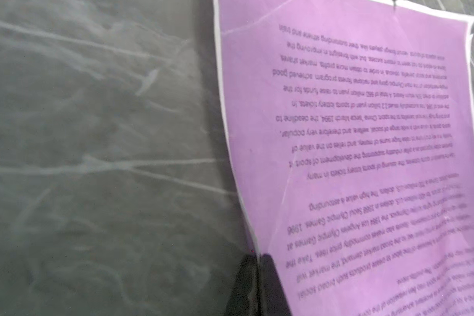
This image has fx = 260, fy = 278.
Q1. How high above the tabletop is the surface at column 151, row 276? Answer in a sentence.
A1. Relative to the tabletop, the height of the surface at column 151, row 276 is 0.000 m.

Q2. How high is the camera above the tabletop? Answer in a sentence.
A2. The lens's height over the tabletop is 0.095 m.

